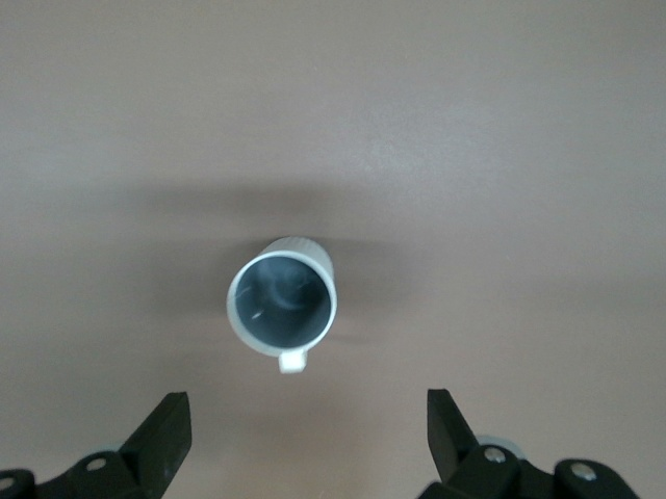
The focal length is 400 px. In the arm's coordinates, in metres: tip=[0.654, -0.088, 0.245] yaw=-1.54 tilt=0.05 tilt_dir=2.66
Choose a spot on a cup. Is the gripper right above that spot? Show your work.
Cup: pixel (281, 298)
Going straight down, the gripper lands at: (325, 291)
Error right in the picture ≈ -0.047 m
Error up in the picture ≈ -0.026 m
Picture right, in the arm's axes = (cos(yaw), sin(yaw)) = (cos(-1.54), sin(-1.54)) = (0.031, -1.000)
Picture up, in the arm's axes = (-sin(yaw), cos(yaw)) = (1.000, 0.031)
Move = error right · picture right + error up · picture up = -0.047 · (0.031, -1.000) + (-0.026) · (1.000, 0.031) = (-0.027, 0.046) m
Goal = tip + move = (0.654, -0.088) + (-0.027, 0.046) = (0.627, -0.042) m
Distance to move = √((-0.027)² + 0.046²) = 0.053 m
Lined up (within 0.02 m)? 0.053 ≥ 0.02, so no
